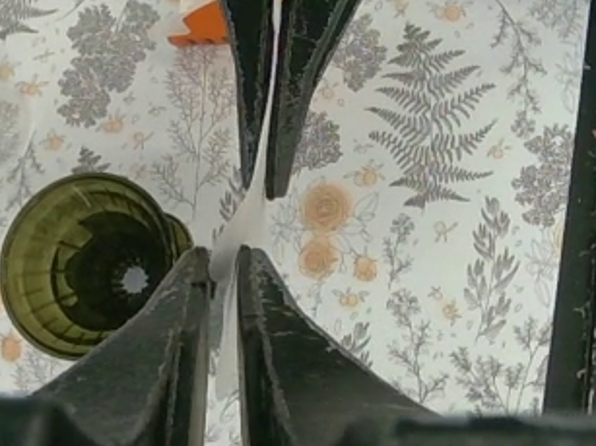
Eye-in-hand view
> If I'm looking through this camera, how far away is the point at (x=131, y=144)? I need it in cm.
65.4
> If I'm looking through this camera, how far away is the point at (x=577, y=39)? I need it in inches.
24.0
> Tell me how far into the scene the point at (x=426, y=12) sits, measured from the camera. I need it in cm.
63.4
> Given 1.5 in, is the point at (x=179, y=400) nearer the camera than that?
Nope
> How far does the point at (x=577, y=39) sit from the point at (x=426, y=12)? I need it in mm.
120
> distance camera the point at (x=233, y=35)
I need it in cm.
16.9
